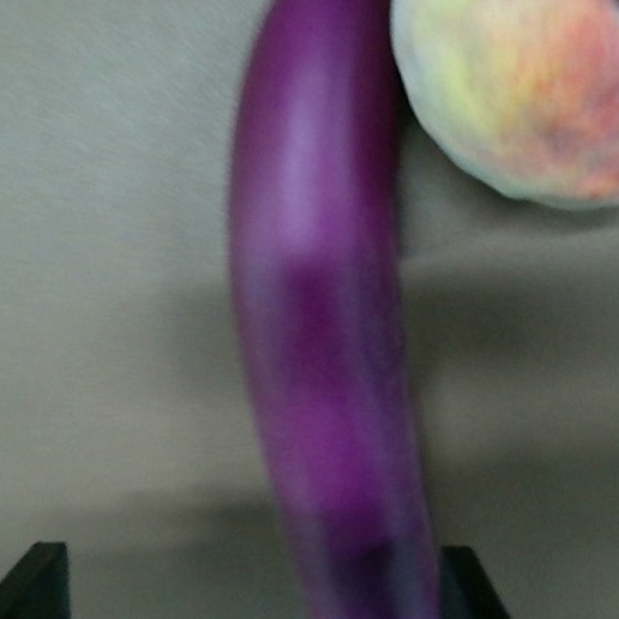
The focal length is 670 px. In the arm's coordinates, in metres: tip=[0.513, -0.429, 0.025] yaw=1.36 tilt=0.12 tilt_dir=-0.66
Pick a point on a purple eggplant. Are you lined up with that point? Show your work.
Purple eggplant: at (316, 136)
Spot straight below the gripper: (266, 505)
Offset right in the picture ≈ 0.016 m
Offset up in the picture ≈ 0.103 m
Picture right, in the arm's axes = (cos(yaw), sin(yaw)) = (cos(1.36), sin(1.36)) = (0.209, 0.978)
Picture up, in the arm's axes = (-sin(yaw), cos(yaw)) = (-0.978, 0.209)
Move = offset right * picture right + offset up * picture up = 0.016 * (0.209, 0.978) + 0.103 * (-0.978, 0.209) = (-0.097, 0.037) m
Target = tip + move = (0.513, -0.429) + (-0.097, 0.037) = (0.416, -0.392) m
Length of the move = sqrt((-0.097)^2 + 0.037^2) = 0.104 m
Lined up (within 0.02 m)? 0.104 >= 0.02, so no
